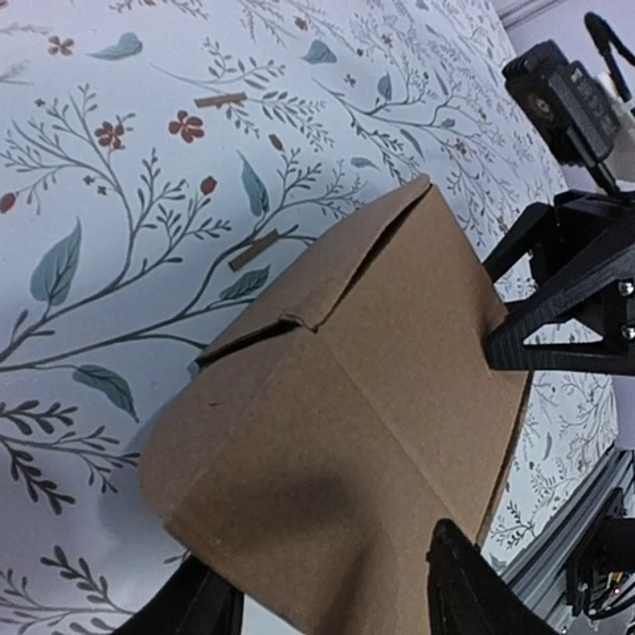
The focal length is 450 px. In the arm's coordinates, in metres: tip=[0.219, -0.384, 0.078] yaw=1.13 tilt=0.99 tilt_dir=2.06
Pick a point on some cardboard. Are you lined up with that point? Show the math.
Cardboard: at (345, 420)
Spot straight below the gripper: (336, 543)
Error right in the picture ≈ 0.006 m
Error up in the picture ≈ 0.029 m
Picture right, in the arm's axes = (cos(yaw), sin(yaw)) = (cos(1.13), sin(1.13)) = (0.427, 0.904)
Picture up, in the arm's axes = (-sin(yaw), cos(yaw)) = (-0.904, 0.427)
Move = error right × picture right + error up × picture up = 0.006 × (0.427, 0.904) + 0.029 × (-0.904, 0.427) = (-0.024, 0.018) m
New position = tip + move = (0.219, -0.384) + (-0.024, 0.018) = (0.195, -0.366) m
Distance to move = √((-0.024)² + 0.018²) = 0.030 m
Lined up (within 0.02 m)? 0.030 ≥ 0.02, so no
